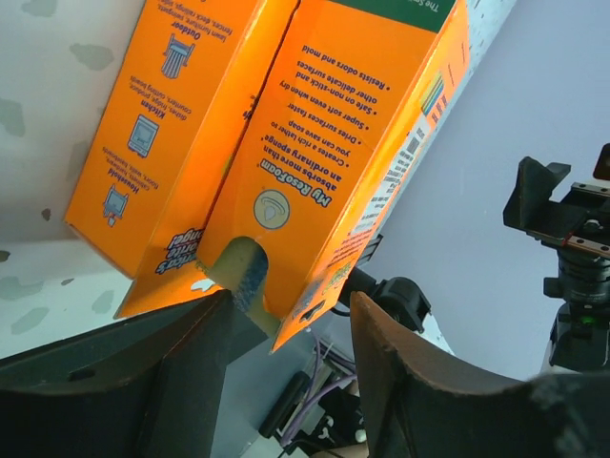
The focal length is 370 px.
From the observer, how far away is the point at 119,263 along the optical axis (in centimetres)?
12.9

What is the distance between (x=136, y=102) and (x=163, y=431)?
0.101 meters

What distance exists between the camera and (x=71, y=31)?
0.354 ft

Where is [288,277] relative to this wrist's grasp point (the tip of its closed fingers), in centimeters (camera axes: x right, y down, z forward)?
(0.1, -1.0, -2.9)

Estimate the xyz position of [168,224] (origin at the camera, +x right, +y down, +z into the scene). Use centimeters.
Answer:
(-4.9, -0.3, 12.6)

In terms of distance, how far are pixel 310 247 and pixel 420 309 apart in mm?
483

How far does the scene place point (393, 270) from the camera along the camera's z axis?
2.846ft

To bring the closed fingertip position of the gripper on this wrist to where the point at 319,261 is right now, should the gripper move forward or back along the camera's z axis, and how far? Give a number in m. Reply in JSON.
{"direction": "back", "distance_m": 0.031}

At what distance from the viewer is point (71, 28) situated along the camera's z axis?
107mm

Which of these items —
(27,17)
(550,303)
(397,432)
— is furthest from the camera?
(550,303)

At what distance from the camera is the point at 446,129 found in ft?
2.636

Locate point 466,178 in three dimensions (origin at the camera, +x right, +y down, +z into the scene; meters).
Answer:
(0.335, -0.114, 0.797)

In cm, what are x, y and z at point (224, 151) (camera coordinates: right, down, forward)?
(-3.0, -2.8, 12.8)

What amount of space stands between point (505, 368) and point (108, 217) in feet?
2.881

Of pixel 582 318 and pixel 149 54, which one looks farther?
pixel 582 318

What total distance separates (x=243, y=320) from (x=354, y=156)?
28.9 cm

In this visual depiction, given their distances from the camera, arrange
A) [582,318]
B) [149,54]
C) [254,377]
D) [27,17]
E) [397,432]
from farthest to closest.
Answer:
1. [254,377]
2. [582,318]
3. [149,54]
4. [27,17]
5. [397,432]

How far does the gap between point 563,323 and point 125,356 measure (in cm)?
49.6

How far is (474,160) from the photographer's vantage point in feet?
2.590

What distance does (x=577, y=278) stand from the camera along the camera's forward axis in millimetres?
398

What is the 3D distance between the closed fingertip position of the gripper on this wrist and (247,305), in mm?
25

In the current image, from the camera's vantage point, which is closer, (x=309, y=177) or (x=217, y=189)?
(x=309, y=177)

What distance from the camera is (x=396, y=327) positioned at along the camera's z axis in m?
0.100

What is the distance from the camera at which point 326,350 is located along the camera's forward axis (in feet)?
3.016

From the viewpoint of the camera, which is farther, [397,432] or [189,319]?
[189,319]

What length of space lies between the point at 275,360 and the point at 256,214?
51.1 cm

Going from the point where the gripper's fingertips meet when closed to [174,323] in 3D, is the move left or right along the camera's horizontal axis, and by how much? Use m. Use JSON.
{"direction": "left", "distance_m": 0.030}
